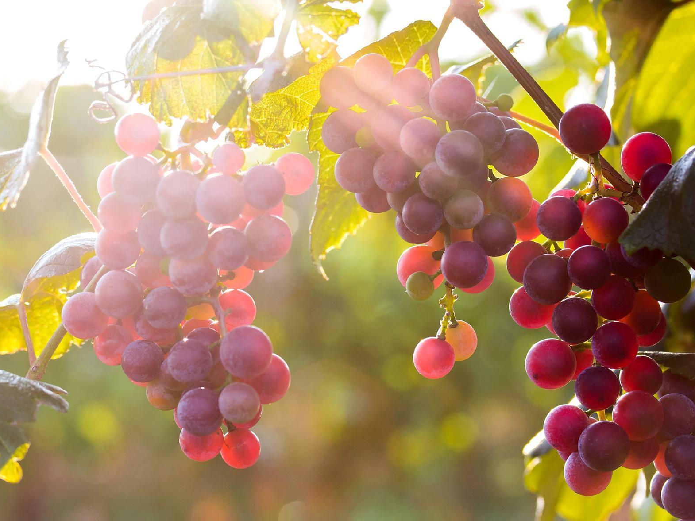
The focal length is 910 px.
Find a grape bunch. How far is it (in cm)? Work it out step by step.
Location: (189, 286)
Endpoints: (152, 119), (205, 459)
Apparent size = sqrt((205 - 152)^2 + (459 - 119)^2) = 344 px
Actual size ≈ 12.0 cm
Depth = focal length * actual size / apparent size = 910 * 12.0 / 344 = 31.7 cm
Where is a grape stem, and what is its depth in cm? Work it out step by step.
Location: (69, 187)
Endpoints: (42, 147), (100, 230)
Apparent size = sqrt((100 - 42)^2 + (230 - 147)^2) = 101 px
Actual size ≈ 3.9 cm
Depth = focal length * actual size / apparent size = 910 * 3.9 / 101 = 35.1 cm
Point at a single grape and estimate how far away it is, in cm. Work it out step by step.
Location: (584, 129)
Endpoints: (560, 131), (611, 126)
Apparent size = sqrt((611 - 560)^2 + (131 - 126)^2) = 51 px
Actual size ≈ 1.8 cm
Depth = focal length * actual size / apparent size = 910 * 1.8 / 51 = 32.1 cm
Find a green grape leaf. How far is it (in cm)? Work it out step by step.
Location: (330, 194)
Endpoints: (314, 263), (416, 21)
Apparent size = sqrt((416 - 314)^2 + (263 - 21)^2) = 263 px
Actual size ≈ 10.9 cm
Depth = focal length * actual size / apparent size = 910 * 10.9 / 263 = 37.7 cm
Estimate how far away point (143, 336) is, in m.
0.330
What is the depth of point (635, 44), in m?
0.448
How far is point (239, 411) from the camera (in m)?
0.301
